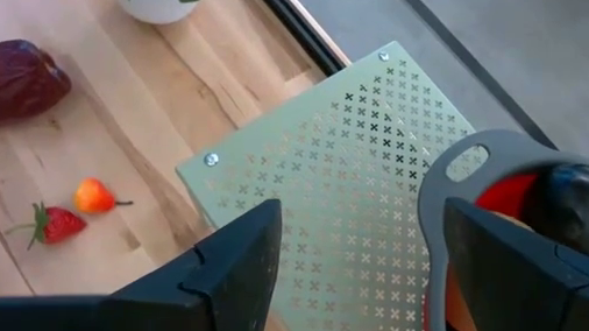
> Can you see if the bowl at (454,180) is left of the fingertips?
No.
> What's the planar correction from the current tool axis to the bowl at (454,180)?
Right 5.5 cm, then down 3.2 cm.
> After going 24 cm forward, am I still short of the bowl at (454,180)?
No.
